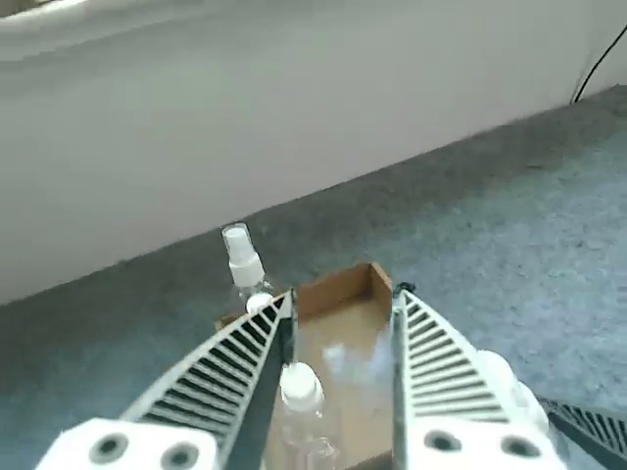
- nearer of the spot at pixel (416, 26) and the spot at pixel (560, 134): spot at pixel (416, 26)
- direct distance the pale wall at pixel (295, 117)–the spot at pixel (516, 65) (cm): 30.3
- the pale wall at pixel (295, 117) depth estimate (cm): 47.4
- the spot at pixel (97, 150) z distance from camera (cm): 40.9
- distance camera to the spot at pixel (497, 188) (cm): 52.4
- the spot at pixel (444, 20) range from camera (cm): 47.7
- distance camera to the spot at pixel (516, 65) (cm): 56.1
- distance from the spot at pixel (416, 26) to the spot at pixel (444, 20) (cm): 3.5
